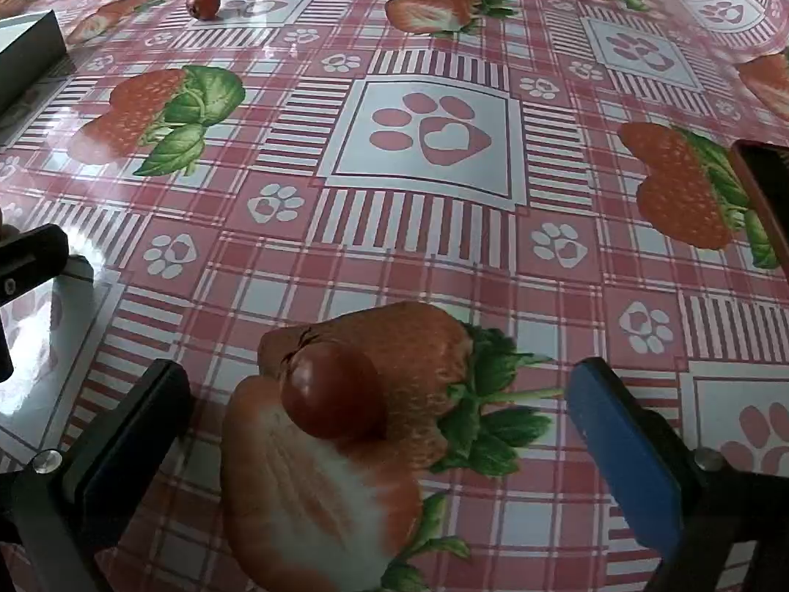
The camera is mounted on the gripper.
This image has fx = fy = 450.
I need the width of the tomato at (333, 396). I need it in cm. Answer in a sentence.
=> The span of the tomato at (333, 396) from edge to edge is 2.3 centimeters.
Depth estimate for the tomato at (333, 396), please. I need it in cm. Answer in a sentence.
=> The tomato at (333, 396) appears at a camera distance of 9.4 centimeters.
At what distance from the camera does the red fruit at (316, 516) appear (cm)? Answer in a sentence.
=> The camera sees the red fruit at (316, 516) at a depth of 9.2 centimeters.
